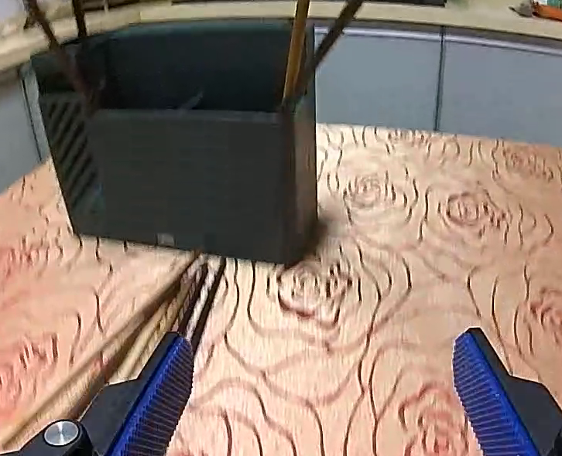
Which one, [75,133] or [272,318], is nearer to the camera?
[272,318]

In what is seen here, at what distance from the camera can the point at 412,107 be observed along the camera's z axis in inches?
43.23

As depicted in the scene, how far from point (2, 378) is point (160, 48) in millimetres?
252

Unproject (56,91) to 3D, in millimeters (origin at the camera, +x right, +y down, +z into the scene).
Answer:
(-175, -104, 329)

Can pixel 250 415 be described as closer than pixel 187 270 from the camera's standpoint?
Yes

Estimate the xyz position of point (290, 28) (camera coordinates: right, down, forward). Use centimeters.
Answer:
(0.5, -13.0, 29.3)

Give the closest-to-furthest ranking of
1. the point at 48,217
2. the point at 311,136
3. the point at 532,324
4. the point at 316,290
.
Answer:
the point at 532,324
the point at 316,290
the point at 311,136
the point at 48,217

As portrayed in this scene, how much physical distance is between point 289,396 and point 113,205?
0.691 feet

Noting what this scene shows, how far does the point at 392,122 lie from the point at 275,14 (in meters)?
0.39

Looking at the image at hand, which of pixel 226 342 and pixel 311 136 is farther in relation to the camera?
pixel 311 136

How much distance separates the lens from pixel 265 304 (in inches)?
12.27

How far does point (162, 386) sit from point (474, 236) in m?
0.32

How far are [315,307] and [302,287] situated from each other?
0.02 meters

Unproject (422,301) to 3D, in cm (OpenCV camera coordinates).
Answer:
(9.3, 4.9, 30.3)

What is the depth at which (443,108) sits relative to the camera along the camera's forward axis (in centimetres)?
107.4

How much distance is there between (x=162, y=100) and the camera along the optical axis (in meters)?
0.34

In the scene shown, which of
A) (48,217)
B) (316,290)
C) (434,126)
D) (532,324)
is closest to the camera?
(532,324)

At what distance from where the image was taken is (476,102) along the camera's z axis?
1.04 m

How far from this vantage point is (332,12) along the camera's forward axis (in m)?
1.04

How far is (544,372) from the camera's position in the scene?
238 mm

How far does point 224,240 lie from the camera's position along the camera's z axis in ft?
1.14

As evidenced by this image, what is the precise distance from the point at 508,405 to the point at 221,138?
0.25 metres

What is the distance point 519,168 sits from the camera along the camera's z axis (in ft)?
1.54
